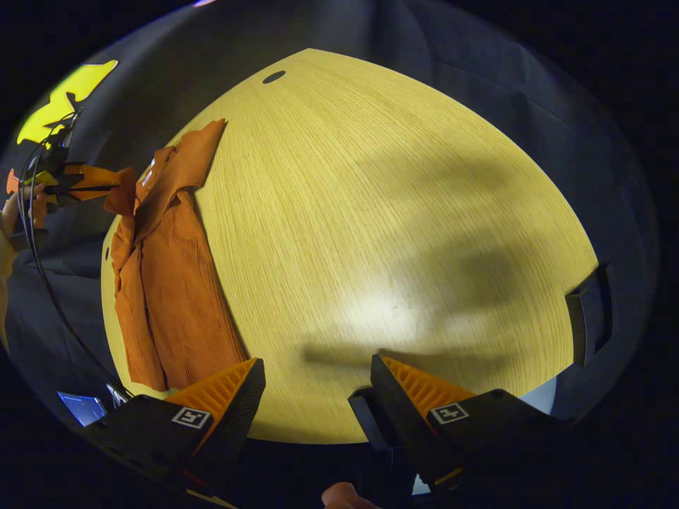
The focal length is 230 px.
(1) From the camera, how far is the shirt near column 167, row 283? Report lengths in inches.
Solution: It's 10.4 inches away.
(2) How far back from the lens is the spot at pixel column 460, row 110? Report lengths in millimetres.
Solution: I'd estimate 159 millimetres.
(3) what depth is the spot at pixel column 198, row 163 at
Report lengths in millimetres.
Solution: About 288 millimetres from the camera.
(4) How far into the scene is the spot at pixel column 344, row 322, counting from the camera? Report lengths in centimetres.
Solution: Maybe 16.8 centimetres.
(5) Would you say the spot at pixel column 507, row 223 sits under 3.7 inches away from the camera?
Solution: No
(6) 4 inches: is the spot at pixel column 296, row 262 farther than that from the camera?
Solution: Yes
